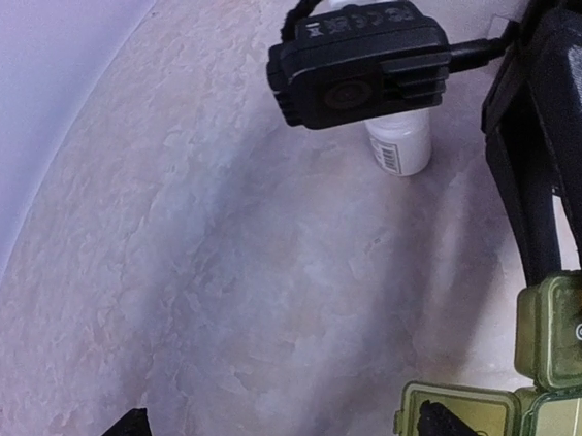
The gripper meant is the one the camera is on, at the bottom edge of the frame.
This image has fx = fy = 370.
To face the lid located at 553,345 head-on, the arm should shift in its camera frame up.
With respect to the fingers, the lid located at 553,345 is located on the right.
